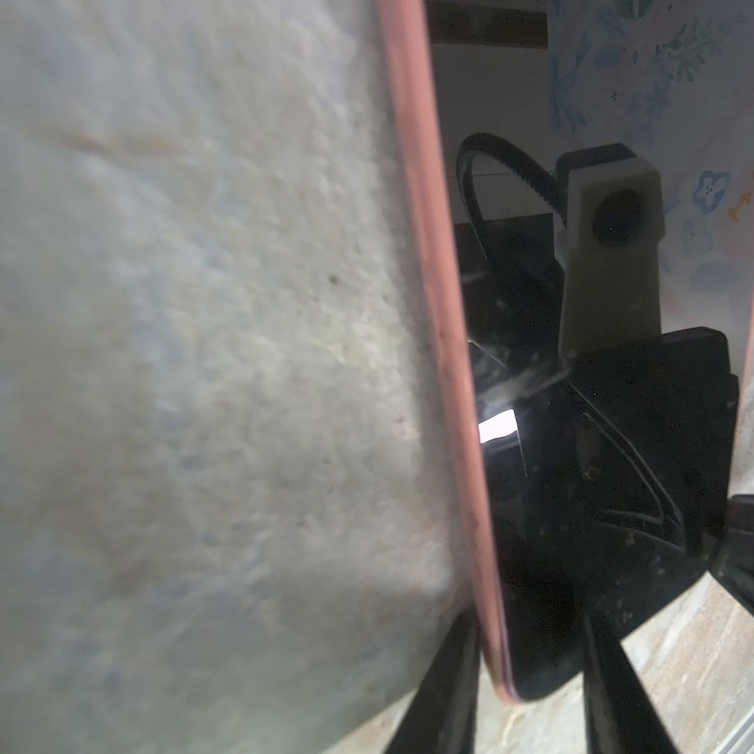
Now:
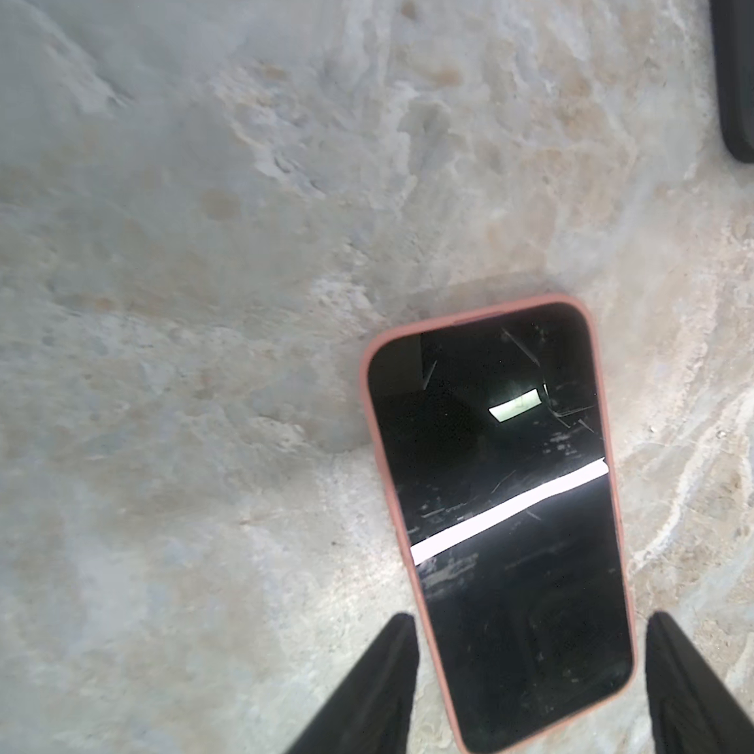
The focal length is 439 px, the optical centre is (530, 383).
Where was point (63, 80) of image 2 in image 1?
out of view
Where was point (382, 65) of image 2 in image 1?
out of view
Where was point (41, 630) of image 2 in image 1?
out of view
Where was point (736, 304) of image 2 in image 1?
out of view
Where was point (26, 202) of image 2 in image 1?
out of view
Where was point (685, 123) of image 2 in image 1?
out of view
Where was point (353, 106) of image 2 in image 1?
out of view
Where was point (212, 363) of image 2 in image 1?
out of view
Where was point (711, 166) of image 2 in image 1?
out of view
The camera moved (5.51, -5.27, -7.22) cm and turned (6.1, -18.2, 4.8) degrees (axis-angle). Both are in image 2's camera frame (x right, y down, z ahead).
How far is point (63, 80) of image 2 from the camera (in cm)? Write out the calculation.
In image 1: out of view, so can't triangulate
Depth by eye ~ 10.2 cm
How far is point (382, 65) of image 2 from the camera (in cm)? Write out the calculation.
In image 1: out of view, so can't triangulate
Depth by eye ~ 12.1 cm
